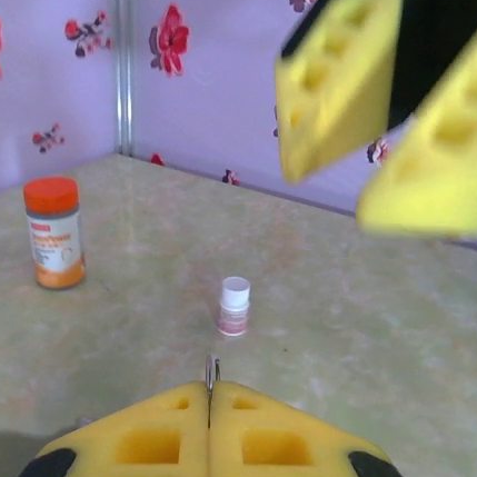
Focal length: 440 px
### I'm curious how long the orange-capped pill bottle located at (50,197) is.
4.5 inches

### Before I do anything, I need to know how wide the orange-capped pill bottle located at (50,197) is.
1.9 inches

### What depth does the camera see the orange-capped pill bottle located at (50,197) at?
16.2 inches

